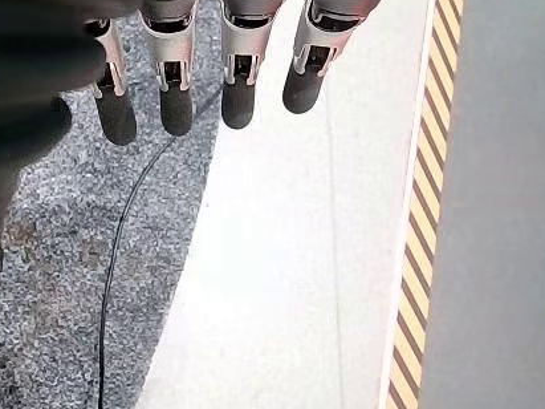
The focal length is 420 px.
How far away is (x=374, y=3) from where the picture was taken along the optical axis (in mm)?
125

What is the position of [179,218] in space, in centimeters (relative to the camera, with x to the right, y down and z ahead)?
(-13.4, 2.0, 59.5)

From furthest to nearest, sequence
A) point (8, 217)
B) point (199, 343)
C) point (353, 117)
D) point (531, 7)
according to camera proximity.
point (531, 7), point (353, 117), point (199, 343), point (8, 217)

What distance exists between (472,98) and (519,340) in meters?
0.536

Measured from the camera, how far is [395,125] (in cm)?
89.1

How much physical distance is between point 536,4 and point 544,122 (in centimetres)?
29.8

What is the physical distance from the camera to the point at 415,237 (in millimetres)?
885

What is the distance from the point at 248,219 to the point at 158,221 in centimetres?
15.7

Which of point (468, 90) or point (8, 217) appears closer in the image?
point (8, 217)

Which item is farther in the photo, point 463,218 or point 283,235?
point 463,218

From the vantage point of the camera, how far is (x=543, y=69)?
1144 millimetres

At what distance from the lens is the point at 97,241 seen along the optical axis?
0.519m

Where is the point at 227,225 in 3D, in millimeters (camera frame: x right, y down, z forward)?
(-70, 32, 649)

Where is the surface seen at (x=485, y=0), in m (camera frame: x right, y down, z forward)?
(0.478, -0.464, 1.073)

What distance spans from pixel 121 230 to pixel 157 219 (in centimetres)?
5.5

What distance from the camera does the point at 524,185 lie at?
1071mm

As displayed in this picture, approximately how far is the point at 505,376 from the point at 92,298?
89.9cm

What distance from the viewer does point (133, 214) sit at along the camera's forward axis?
551 millimetres

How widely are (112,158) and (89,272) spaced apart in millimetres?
154

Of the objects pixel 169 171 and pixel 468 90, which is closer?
pixel 169 171

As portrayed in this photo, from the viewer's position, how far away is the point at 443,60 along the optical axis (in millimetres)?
978

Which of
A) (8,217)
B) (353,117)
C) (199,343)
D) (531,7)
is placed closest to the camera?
(8,217)

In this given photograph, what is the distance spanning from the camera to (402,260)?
86.0 cm
